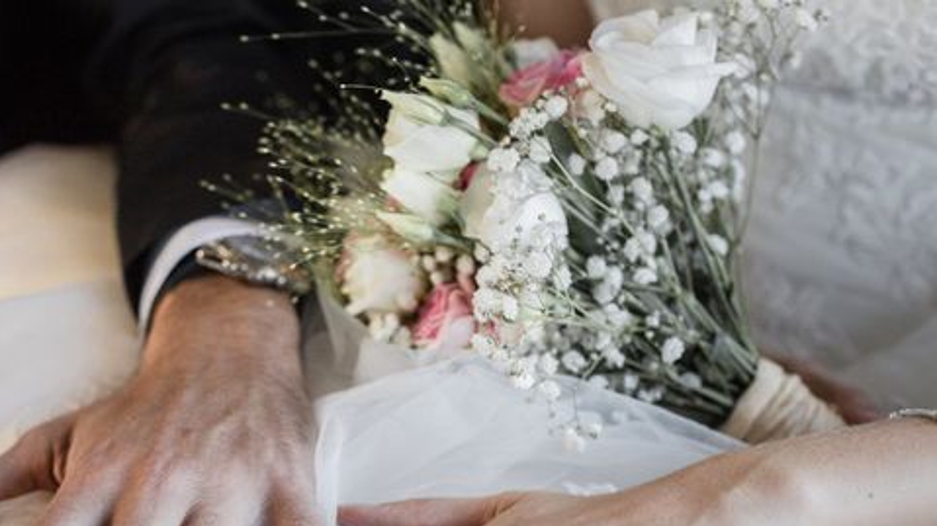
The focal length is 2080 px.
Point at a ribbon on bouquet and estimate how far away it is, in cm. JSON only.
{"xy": [779, 409], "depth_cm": 85.8}
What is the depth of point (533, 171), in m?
0.790
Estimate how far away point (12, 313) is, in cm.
93.1
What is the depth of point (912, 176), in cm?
93.6
